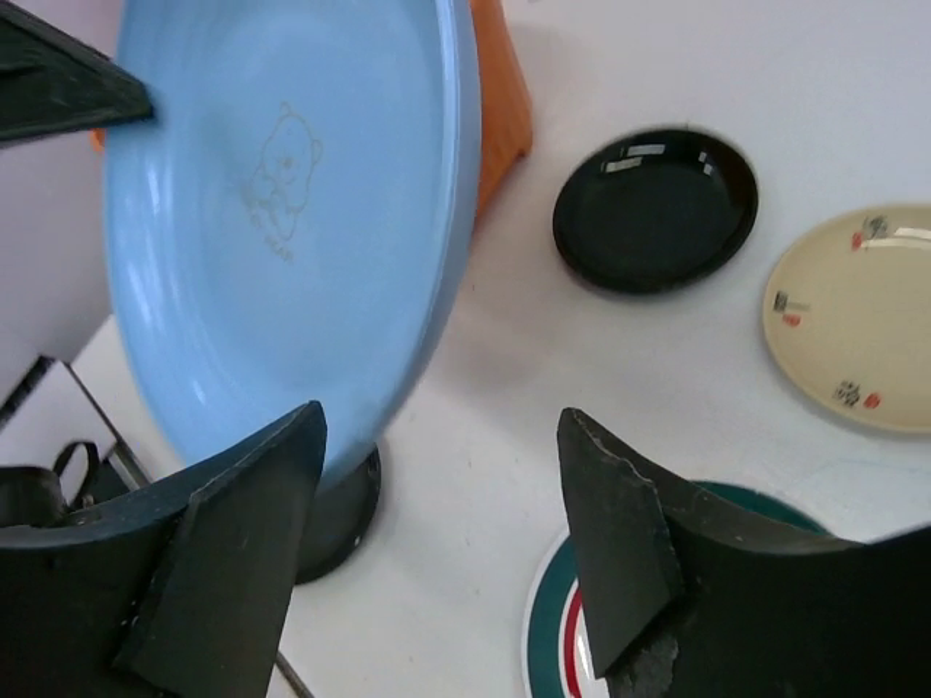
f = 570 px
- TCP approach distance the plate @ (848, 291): 7.2 inches
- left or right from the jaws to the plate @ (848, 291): Right
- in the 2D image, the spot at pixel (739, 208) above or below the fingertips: Above
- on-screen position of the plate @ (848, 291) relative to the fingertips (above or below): Above
